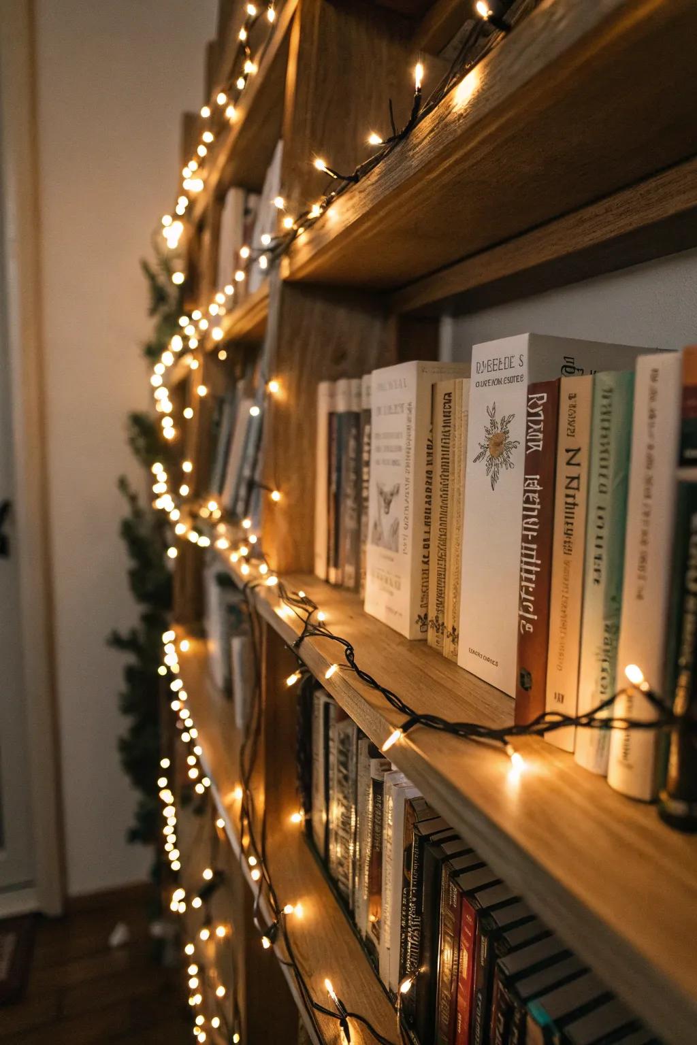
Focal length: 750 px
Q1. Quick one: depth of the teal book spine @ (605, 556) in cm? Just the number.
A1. 37.9

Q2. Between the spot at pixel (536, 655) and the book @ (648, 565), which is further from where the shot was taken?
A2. spot at pixel (536, 655)

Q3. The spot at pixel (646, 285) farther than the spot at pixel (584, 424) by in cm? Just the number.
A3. 15.4

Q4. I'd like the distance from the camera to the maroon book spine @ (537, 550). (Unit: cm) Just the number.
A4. 41.8

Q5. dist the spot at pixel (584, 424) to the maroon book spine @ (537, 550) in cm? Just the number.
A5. 7.5

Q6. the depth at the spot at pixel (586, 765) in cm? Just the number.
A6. 38.9

